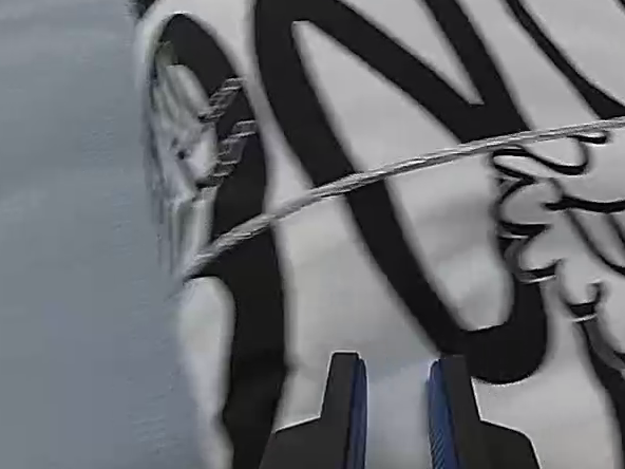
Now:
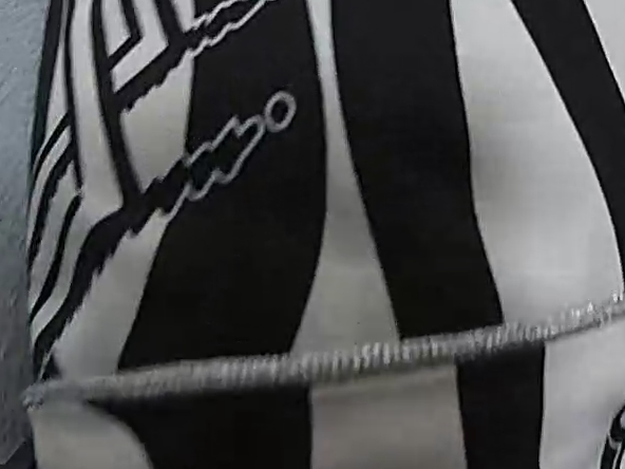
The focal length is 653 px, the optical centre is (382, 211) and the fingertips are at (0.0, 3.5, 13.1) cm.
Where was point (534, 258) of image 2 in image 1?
[369, 144]
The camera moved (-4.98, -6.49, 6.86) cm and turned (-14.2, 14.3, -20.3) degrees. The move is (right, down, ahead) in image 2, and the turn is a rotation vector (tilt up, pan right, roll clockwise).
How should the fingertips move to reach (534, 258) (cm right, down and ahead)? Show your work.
Same point in image 1: (369, 144)
Lens distortion: small
Corrected for the turn = (369, 144) rotated by (14.2, -14.3, 20.3) degrees = (256, -61)
Disparity in y = -61 - 258 = -319 px
Pixels from centre = -61 - 211 = -272 px
Depth = (focal length × move down - pixels from centre × move ahead) / disparity = (653 × (-6.49) - (-272) × 6.86) / (-319) = (-4237.97 - (-1865.92)) / (-319) = -2372.05 / (-319) = 7.4 cm
Right of the camera = (x - centre x) × depth / focal length = (534 - 382) × 7.4 / 653 = 1.7 cm
Down from the camera = (y - centre y) × depth / focal length = (258 - 211) × 7.4 / 653 = 0.5 cm
Offset = (right, down, depth) - fingertips = (1.7, 0.5, 7.4) - (0.0, 3.5, 13.1) = (1.7, -3.0, -5.7) cm
Between the fingers? no
